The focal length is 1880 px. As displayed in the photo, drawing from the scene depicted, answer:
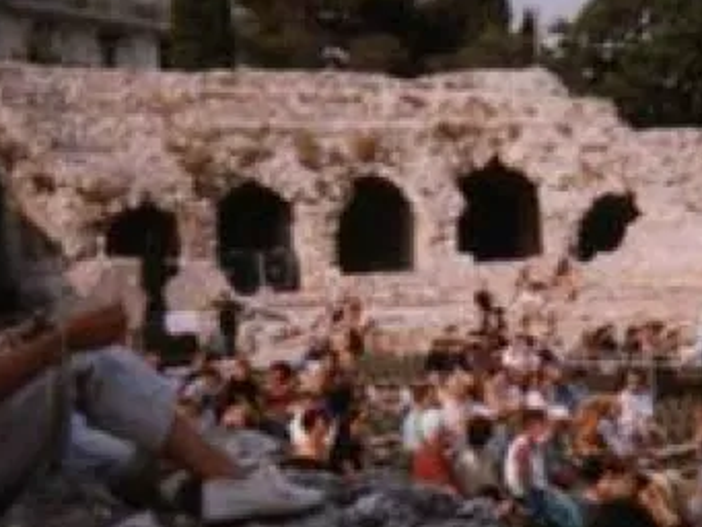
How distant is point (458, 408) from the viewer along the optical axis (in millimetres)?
9516

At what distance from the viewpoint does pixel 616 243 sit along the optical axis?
3232cm

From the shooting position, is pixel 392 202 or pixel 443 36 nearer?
pixel 392 202

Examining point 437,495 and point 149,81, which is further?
point 149,81

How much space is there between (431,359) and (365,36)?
22.6 m

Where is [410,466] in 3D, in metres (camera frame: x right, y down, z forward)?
(0.27, 0.92, 8.54)

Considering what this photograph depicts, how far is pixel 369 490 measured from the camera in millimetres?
2850

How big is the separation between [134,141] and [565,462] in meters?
22.2

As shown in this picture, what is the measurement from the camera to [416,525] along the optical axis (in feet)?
8.87

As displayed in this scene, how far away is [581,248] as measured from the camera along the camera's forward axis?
32.0 metres

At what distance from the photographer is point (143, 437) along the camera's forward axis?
2660 mm

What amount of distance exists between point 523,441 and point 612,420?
2.17m

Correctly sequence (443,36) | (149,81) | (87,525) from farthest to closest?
(443,36)
(149,81)
(87,525)

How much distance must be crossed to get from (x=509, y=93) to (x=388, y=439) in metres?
21.4

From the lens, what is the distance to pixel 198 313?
24751mm

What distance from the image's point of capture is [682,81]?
28421mm

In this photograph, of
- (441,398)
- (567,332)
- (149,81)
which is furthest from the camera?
(149,81)

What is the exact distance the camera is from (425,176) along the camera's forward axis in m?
31.0

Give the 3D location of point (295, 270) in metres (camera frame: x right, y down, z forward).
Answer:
(-0.89, 0.12, 30.50)

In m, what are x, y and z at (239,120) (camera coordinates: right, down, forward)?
(-1.77, -2.28, 30.31)

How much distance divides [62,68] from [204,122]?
237 cm

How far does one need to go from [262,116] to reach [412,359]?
10780 millimetres
